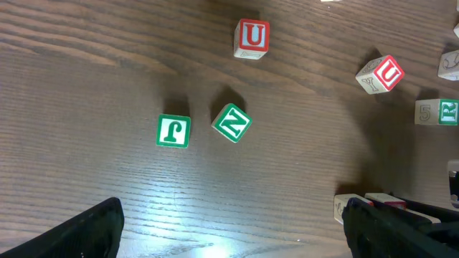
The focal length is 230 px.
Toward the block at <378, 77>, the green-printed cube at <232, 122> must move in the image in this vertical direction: up.
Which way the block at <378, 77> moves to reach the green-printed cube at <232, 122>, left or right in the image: left.
